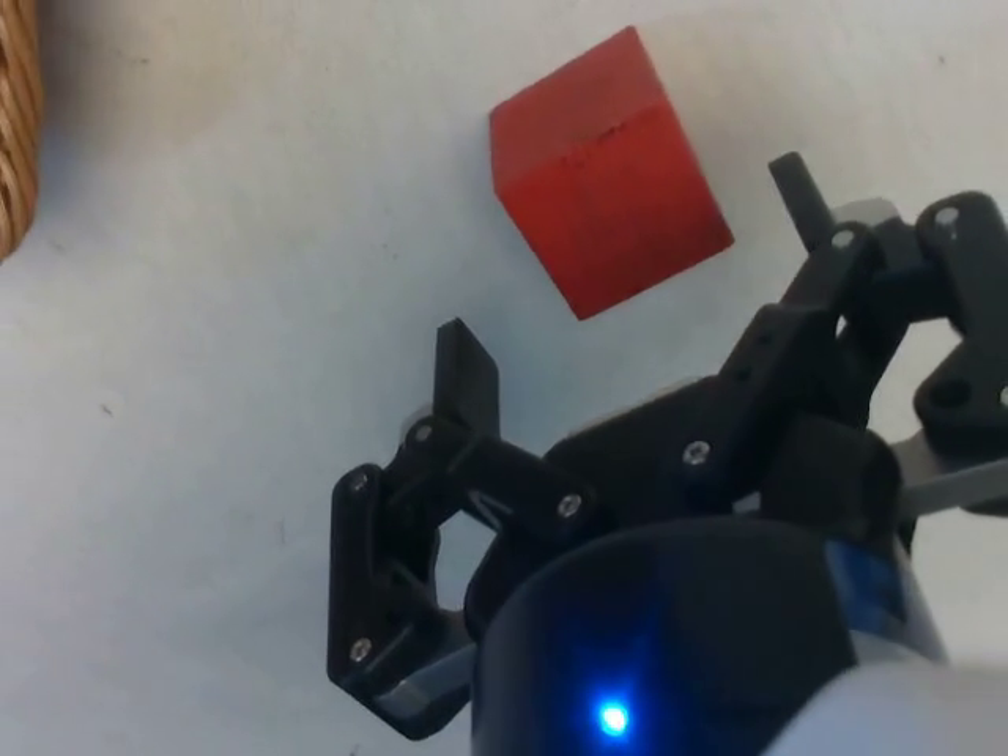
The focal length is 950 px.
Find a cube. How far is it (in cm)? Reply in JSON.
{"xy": [607, 172], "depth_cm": 24.3}
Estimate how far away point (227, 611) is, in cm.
42.9
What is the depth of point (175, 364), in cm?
33.9
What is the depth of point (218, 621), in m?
0.432
